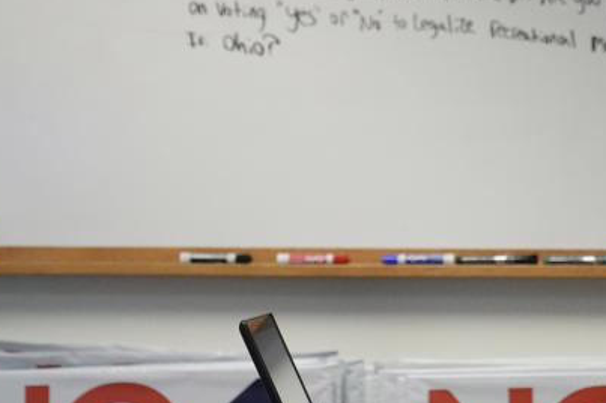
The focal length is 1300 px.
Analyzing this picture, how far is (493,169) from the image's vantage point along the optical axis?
3165 mm

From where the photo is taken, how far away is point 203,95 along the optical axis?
10.7 ft

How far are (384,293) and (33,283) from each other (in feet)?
2.88

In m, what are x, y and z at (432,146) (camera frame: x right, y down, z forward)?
(0.32, -0.13, 3.19)

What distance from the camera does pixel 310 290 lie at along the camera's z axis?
326 centimetres

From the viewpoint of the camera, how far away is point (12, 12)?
131 inches

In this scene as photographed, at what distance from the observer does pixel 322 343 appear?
10.7 feet

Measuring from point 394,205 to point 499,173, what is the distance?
0.27 metres

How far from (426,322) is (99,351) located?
788 millimetres

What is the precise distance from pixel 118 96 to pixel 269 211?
0.48 metres

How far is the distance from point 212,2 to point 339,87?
0.38 metres

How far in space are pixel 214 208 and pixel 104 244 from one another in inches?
11.3

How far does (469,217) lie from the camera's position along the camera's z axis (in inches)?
125

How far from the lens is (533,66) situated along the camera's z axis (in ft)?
10.3

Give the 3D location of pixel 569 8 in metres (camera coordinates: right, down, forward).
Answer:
(0.65, -0.47, 3.13)

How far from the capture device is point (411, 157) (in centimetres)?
319

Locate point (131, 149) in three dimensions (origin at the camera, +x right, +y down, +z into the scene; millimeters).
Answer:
(-423, -131, 3285)

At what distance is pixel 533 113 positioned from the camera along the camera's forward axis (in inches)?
124
